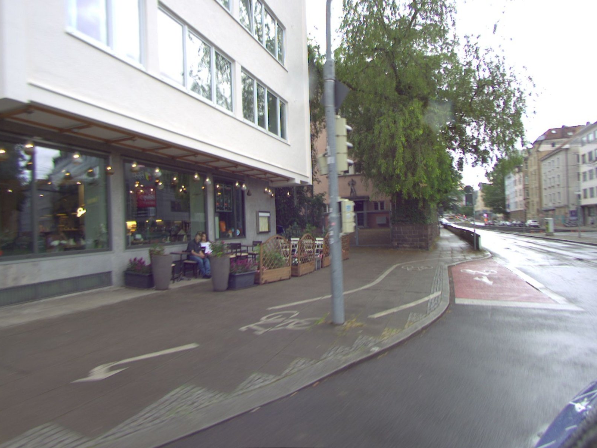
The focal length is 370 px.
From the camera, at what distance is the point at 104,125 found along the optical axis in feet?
22.9

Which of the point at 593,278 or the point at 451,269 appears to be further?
the point at 451,269

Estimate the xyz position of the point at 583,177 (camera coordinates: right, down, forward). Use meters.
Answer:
(51.94, -8.21, 69.61)

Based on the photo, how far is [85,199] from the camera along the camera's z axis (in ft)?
28.0

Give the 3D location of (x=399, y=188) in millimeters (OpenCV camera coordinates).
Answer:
(4430, -1495, 16496)

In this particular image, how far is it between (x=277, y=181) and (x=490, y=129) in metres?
10.6

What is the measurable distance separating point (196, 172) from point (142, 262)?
8.74 feet

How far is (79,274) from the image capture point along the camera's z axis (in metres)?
7.55

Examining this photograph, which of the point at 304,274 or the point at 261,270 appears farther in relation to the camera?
the point at 304,274

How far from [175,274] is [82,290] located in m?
3.00

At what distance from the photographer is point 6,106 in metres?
5.51

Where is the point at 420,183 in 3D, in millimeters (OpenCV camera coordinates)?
(5730, -1818, 17713)

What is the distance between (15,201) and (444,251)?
72.0ft

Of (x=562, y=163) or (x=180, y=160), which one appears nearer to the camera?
(x=180, y=160)

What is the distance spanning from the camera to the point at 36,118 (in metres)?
6.43

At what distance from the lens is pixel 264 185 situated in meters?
16.2

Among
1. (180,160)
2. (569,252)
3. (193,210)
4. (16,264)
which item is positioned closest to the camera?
(16,264)

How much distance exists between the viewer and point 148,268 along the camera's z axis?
8498 mm

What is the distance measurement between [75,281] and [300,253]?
5.66 meters

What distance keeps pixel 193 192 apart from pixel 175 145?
3407 mm

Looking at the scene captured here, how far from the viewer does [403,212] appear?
66.4 feet

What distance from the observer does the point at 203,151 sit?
9.92m

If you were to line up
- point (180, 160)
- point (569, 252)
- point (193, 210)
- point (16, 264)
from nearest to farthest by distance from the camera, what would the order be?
point (16, 264) < point (180, 160) < point (193, 210) < point (569, 252)
